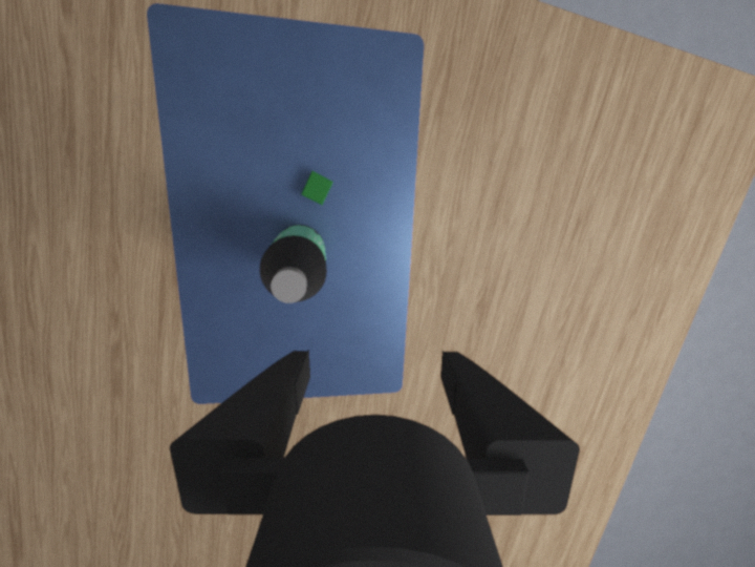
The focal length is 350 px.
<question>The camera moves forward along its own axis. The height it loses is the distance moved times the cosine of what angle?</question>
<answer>18 degrees</answer>
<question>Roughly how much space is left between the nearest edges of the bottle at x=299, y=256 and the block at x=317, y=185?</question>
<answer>3 centimetres</answer>
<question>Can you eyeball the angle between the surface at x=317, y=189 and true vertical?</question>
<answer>90 degrees</answer>
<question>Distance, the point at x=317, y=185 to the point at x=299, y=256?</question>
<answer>16 centimetres</answer>
